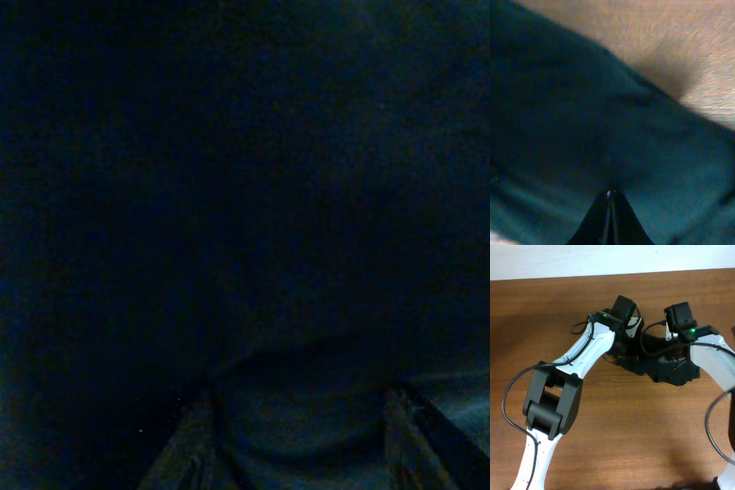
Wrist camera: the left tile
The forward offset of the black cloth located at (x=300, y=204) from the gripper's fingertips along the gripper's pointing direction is 3 centimetres.
